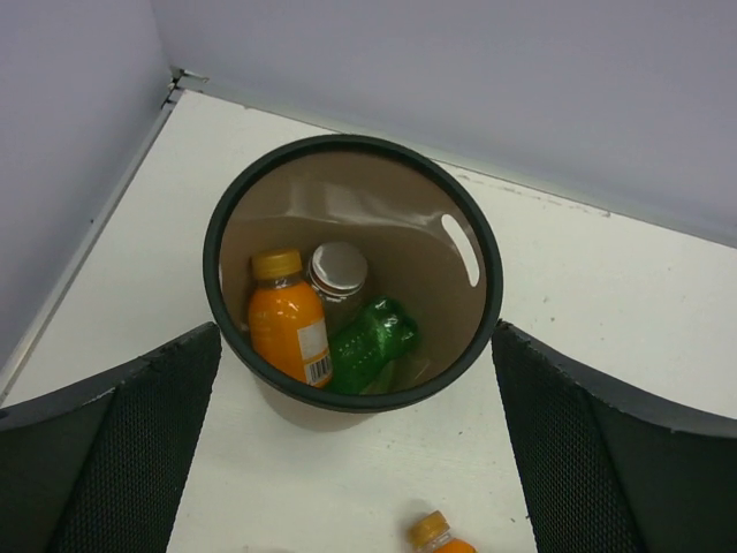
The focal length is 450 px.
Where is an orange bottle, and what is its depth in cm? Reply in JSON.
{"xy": [288, 332], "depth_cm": 35.2}
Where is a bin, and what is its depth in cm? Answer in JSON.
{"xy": [488, 249], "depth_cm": 31.0}
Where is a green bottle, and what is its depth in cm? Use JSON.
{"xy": [374, 342], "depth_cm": 41.5}
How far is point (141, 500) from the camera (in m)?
0.102
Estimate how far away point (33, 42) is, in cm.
41.0
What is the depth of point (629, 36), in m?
0.489
